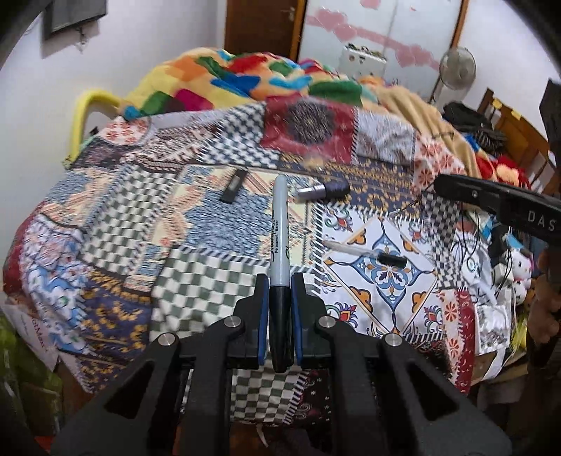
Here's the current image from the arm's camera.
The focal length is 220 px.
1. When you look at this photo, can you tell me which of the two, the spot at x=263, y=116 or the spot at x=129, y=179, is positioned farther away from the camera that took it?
The spot at x=263, y=116
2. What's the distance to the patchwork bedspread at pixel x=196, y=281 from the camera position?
Roughly 23.5 centimetres
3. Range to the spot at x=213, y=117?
Roughly 48.0 centimetres
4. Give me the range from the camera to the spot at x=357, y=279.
Roughly 25.8 centimetres
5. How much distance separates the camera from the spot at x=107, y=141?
Roughly 42.8 centimetres
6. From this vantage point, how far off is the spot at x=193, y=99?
Roughly 50.2 centimetres
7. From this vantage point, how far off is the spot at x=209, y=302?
Roughly 22.2 centimetres
